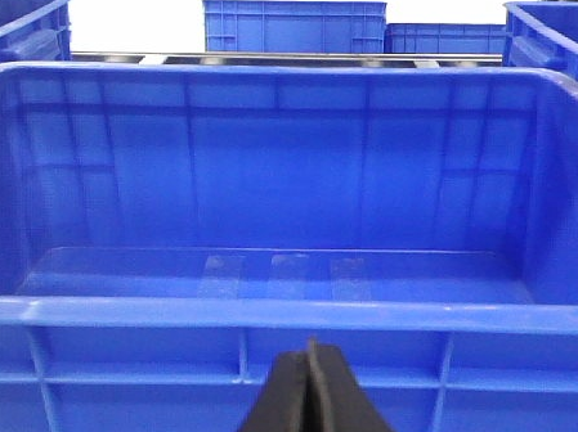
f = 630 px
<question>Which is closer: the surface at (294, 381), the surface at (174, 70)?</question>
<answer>the surface at (294, 381)</answer>
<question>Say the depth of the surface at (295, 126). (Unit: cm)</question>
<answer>approx. 48.4 cm</answer>
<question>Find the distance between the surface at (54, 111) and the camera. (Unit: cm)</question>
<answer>approx. 48.8 cm</answer>
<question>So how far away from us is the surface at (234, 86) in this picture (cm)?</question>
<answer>approx. 47.2 cm</answer>
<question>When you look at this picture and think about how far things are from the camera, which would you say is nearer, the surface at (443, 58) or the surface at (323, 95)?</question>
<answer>the surface at (323, 95)</answer>
